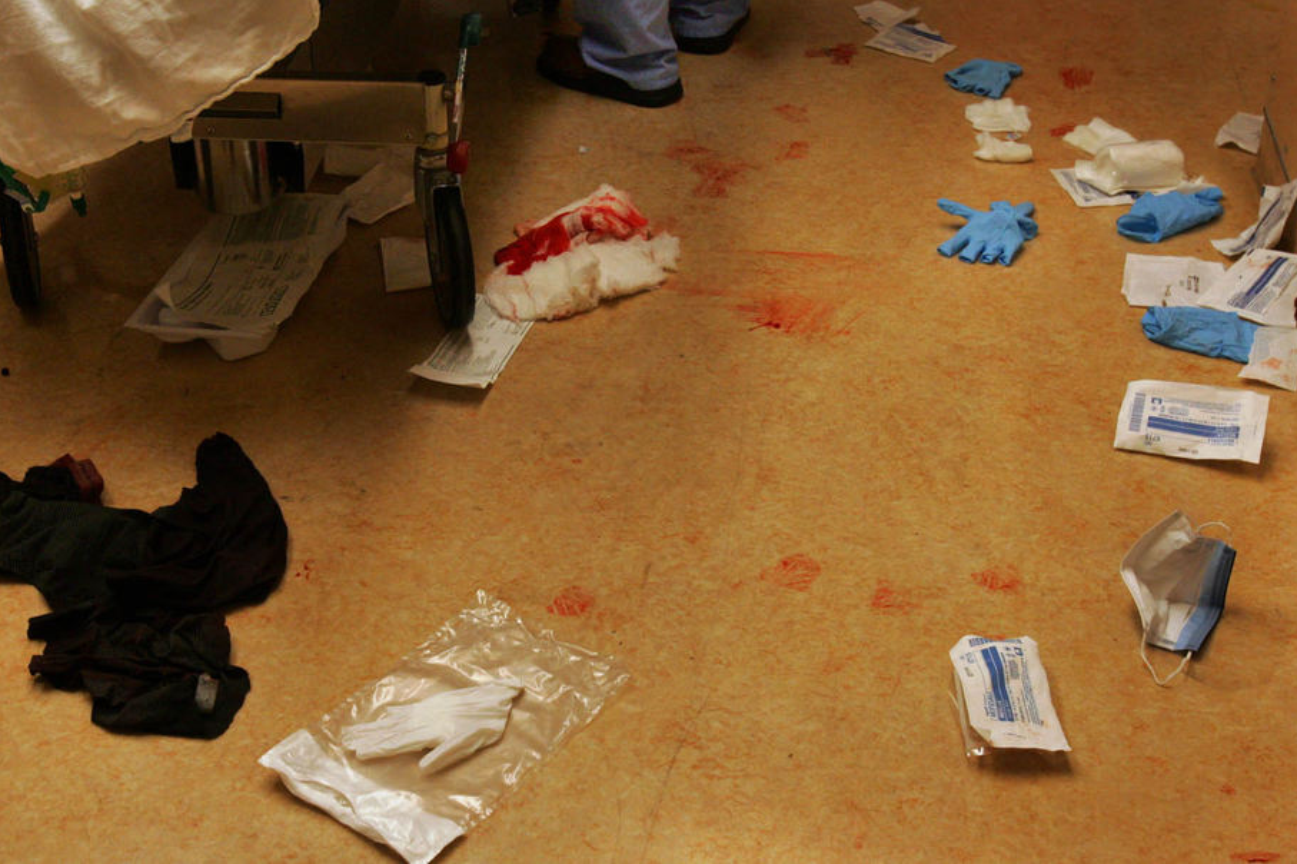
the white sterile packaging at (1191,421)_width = 0.3 feet
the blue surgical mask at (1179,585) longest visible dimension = 0.6 feet
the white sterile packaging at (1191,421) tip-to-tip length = 0.6 feet
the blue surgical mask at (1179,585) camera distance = 7.4 feet
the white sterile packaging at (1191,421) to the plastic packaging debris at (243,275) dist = 4.0 feet
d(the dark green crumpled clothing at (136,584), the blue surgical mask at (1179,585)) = 3.8 feet
